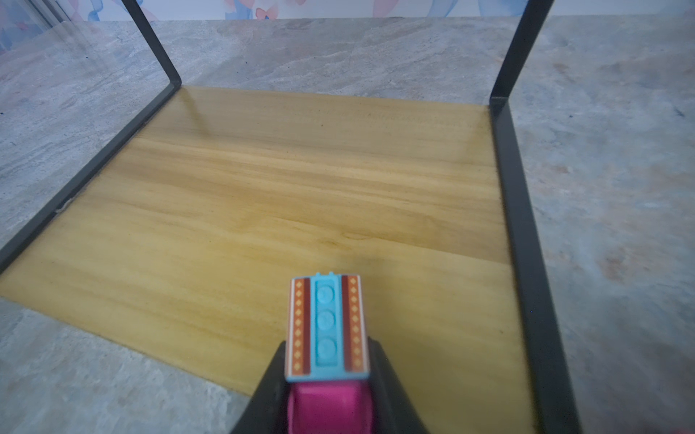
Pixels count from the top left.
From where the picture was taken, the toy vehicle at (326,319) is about 3.0 inches away.
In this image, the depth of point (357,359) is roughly 2.8 inches.
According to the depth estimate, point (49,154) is 8.8 inches from the camera.
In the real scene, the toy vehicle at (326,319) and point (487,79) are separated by 9.6 inches, point to point.
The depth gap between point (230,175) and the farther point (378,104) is 1.0 inches.
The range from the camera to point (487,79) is 8.4 inches.
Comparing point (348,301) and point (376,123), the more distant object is point (376,123).
